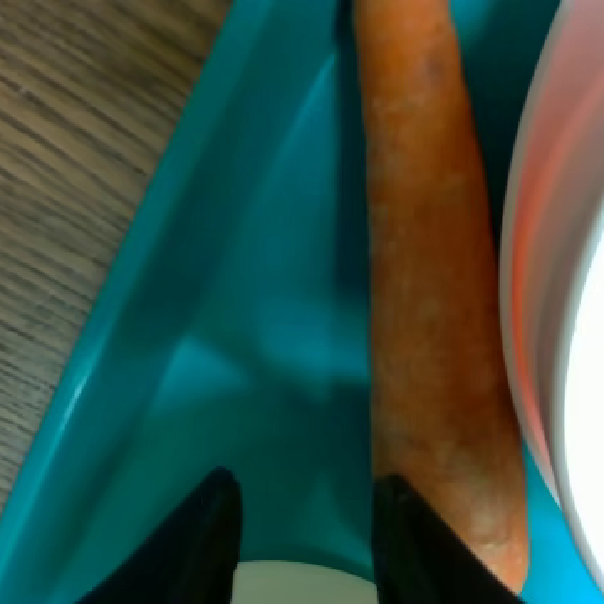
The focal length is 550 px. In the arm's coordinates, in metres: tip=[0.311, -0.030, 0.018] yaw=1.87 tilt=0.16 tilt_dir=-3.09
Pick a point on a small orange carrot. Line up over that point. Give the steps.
Small orange carrot: at (447, 428)
Going straight down, the gripper lands at: (300, 425)
Gap right in the picture ≈ 0.023 m
Gap up in the picture ≈ 0.015 m
Picture right, in the arm's axes = (cos(yaw), sin(yaw)) = (cos(1.87), sin(1.87)) = (-0.295, 0.956)
Picture up, in the arm's axes = (-sin(yaw), cos(yaw)) = (-0.956, -0.295)
Move = gap right × picture right + gap up × picture up = 0.023 × (-0.295, 0.956) + 0.015 × (-0.956, -0.295) = (-0.021, 0.018) m
Target = tip + move = (0.311, -0.030) + (-0.021, 0.018) = (0.290, -0.012) m
Distance to move = √((-0.021)² + 0.018²) = 0.028 m
Already lined up (within 0.02 m)? 0.028 ≥ 0.02, so no
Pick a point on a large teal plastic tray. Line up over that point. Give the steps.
Large teal plastic tray: at (215, 378)
Going straight down, the gripper lands at: (300, 425)
Gap right in the picture ≈ -0.018 m
Gap up in the picture ≈ 0.011 m
Picture right, in the arm's axes = (cos(yaw), sin(yaw)) = (cos(1.87), sin(1.87)) = (-0.295, 0.956)
Picture up, in the arm's axes = (-sin(yaw), cos(yaw)) = (-0.956, -0.295)
Move = gap right × picture right + gap up × picture up = -0.018 × (-0.295, 0.956) + 0.011 × (-0.956, -0.295) = (-0.005, -0.020) m
Target = tip + move = (0.311, -0.030) + (-0.005, -0.020) = (0.306, -0.050) m
Distance to move = √((-0.005)² + (-0.020)²) = 0.021 m
Already lined up (within 0.02 m)? 0.021 ≥ 0.02, so no
